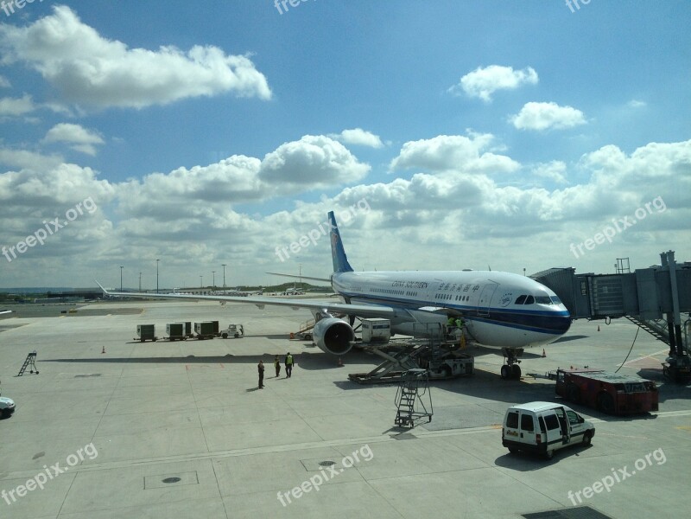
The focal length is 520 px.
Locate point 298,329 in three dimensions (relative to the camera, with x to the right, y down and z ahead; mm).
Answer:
(-4951, 7313, 54938)

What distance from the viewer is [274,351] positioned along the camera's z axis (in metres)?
36.6

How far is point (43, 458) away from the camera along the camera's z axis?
567 inches

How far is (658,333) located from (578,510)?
69.8ft

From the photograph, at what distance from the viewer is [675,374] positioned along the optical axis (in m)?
24.9

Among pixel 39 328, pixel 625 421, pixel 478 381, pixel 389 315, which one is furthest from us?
pixel 39 328

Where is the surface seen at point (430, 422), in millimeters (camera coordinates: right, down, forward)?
(2876, 5503, 17656)

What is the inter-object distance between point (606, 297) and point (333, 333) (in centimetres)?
1461

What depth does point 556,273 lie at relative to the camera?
2678 centimetres

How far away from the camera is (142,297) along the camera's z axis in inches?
1369

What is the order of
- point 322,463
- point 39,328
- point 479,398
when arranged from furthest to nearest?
point 39,328 > point 479,398 > point 322,463

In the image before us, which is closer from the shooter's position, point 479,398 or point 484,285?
point 479,398

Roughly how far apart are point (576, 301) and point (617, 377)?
6.41m

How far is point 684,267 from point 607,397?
11.9 metres

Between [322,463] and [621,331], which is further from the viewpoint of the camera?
[621,331]

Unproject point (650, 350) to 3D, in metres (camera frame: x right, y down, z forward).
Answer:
(21.17, 6.32, 36.22)

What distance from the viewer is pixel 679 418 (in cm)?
1836

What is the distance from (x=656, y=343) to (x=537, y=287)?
2248 centimetres

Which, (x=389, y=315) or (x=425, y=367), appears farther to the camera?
(x=389, y=315)

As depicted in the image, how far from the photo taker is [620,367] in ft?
93.5

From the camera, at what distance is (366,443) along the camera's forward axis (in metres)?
15.4

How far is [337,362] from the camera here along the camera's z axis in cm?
3175

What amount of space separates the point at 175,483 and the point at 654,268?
24.4m
